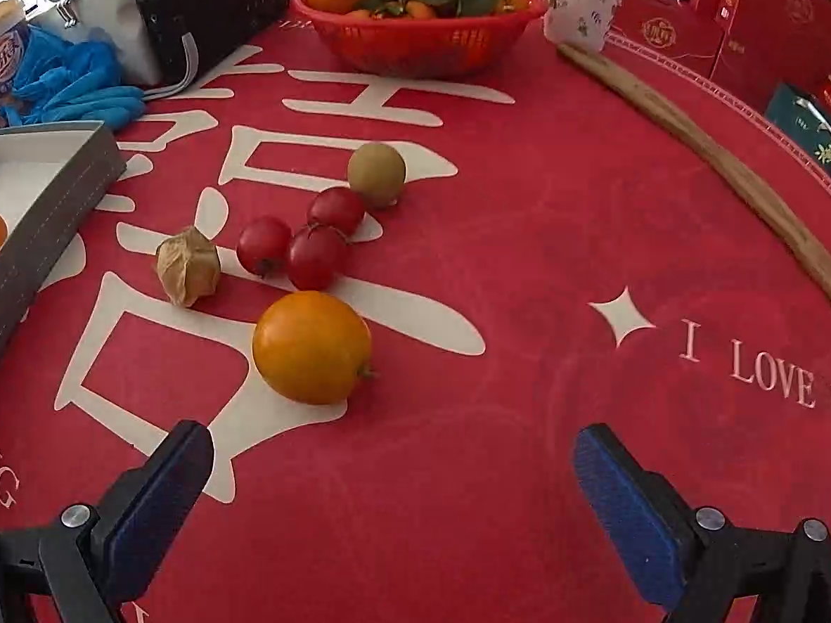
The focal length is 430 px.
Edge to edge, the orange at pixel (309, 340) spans 3.4 centimeters.
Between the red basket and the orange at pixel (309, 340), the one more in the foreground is the orange.
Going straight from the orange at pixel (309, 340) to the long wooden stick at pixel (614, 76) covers 26.8 centimeters.
